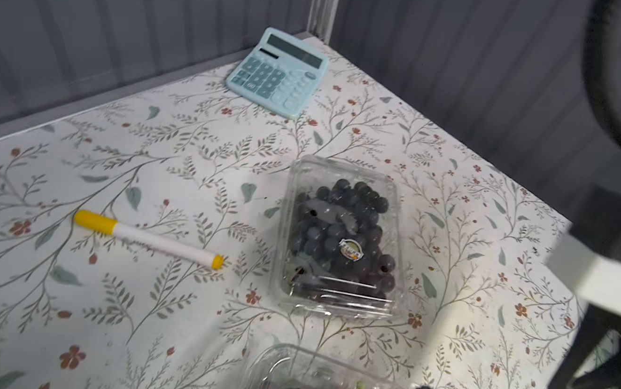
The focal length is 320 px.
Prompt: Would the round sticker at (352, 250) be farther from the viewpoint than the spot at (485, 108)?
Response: no

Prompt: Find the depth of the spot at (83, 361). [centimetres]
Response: Maybe 26.9 cm.

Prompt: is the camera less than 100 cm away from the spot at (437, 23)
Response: yes

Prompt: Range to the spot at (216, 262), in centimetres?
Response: Approximately 33.1 cm.

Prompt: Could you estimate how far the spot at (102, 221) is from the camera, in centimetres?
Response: About 33.4 cm.

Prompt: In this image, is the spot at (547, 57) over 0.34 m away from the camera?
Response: yes

